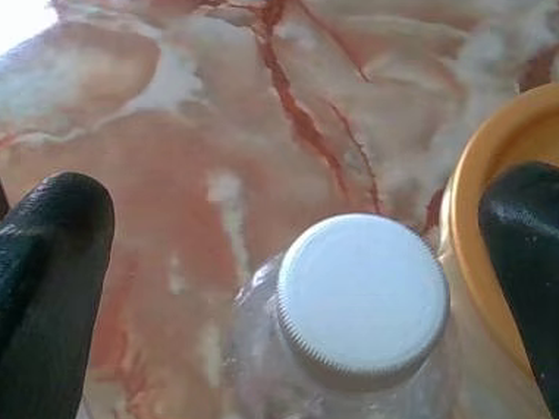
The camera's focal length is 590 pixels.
required jaw opening for the white ribbed cap ... 2.7 centimeters
camera-to-white ribbed cap distance ... 9.5 centimeters
